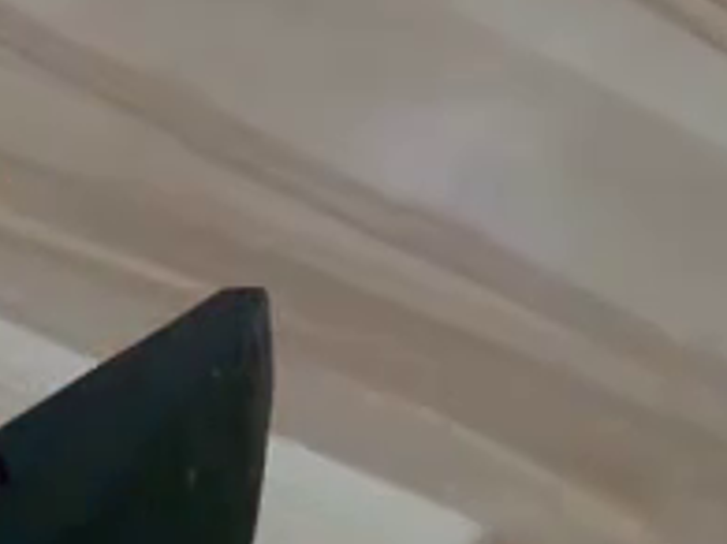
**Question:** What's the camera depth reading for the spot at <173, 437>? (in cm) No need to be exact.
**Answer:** 8

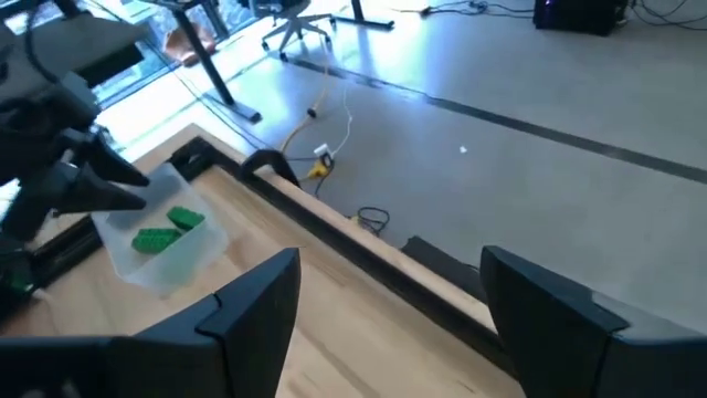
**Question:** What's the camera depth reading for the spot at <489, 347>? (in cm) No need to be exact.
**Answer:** 33

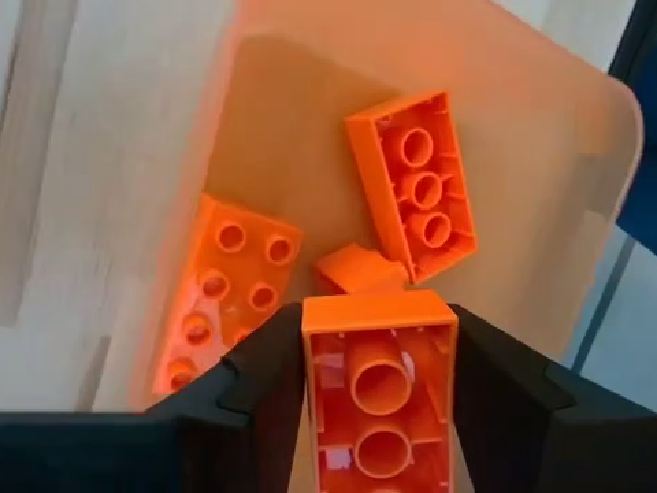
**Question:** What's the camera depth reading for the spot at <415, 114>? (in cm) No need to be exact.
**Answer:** 16

